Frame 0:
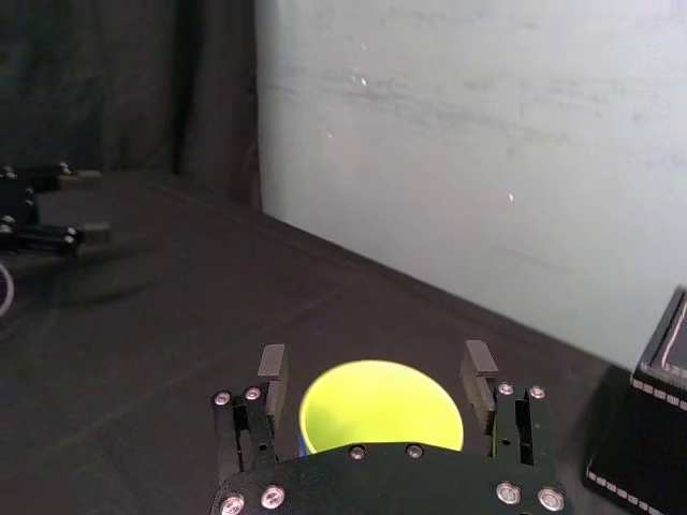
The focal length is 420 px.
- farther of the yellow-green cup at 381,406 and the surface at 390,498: the yellow-green cup at 381,406
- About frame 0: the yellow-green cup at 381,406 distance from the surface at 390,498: 8.6 cm
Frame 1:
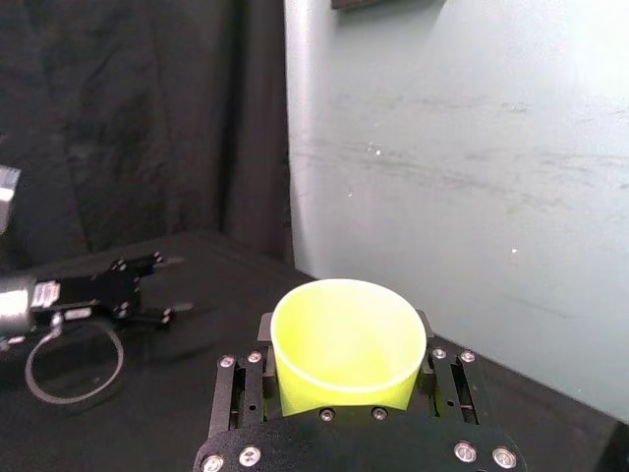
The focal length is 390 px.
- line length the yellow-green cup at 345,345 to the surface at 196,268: 58.5 cm
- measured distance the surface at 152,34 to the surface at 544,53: 69.6 cm
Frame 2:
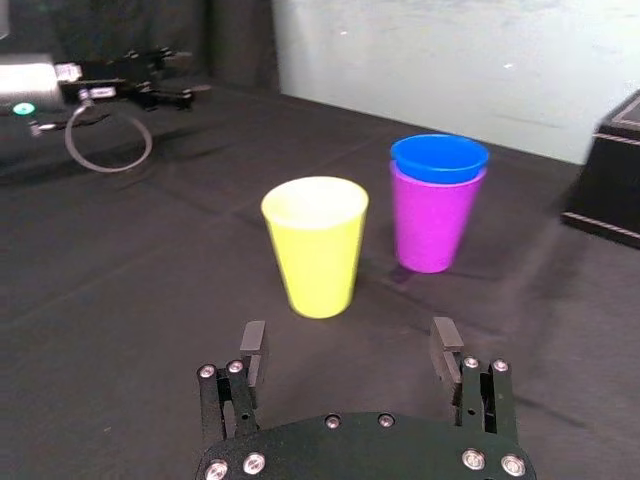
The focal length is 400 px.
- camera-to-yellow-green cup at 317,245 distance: 22.7 cm
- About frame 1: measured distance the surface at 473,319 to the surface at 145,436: 62.0 cm
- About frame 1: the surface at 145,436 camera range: 36.7 cm
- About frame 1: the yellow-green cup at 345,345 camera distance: 18.8 cm
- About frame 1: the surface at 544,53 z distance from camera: 56.7 cm
